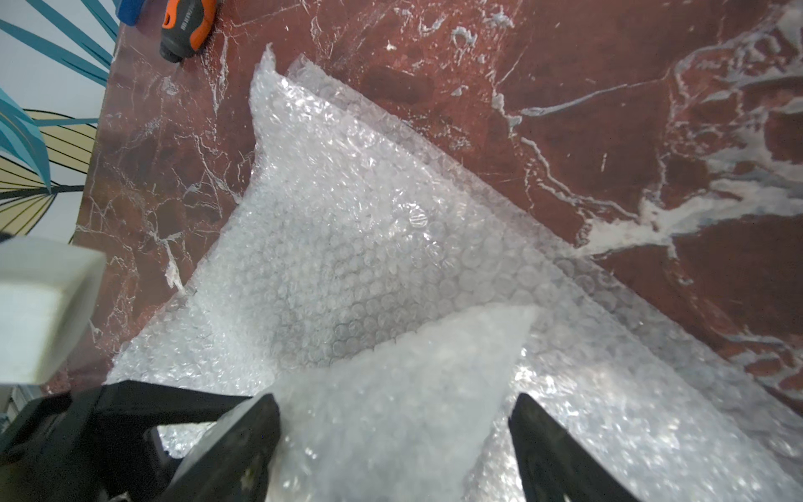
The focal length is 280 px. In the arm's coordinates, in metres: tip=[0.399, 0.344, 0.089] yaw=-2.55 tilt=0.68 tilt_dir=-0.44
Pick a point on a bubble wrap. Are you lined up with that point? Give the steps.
Bubble wrap: pixel (366, 241)
Going straight down, the gripper lands at: (445, 355)
Gap right in the image ≈ -0.047 m
Gap up in the image ≈ 0.063 m
Image right, in the arm's axes = (cos(yaw), sin(yaw)) = (cos(-2.55), sin(-2.55)) = (-0.830, -0.558)
Image up, in the arm's axes = (-sin(yaw), cos(yaw)) = (0.558, -0.830)
Move = gap right × image right + gap up × image up = -0.047 × (-0.830, -0.558) + 0.063 × (0.558, -0.830) = (0.074, -0.026) m
Target = tip + move = (0.399, 0.344) + (0.074, -0.026) = (0.473, 0.318) m
Distance to move = √(0.074² + (-0.026)²) = 0.078 m
Lined up (within 0.02 m)? 0.078 ≥ 0.02, so no
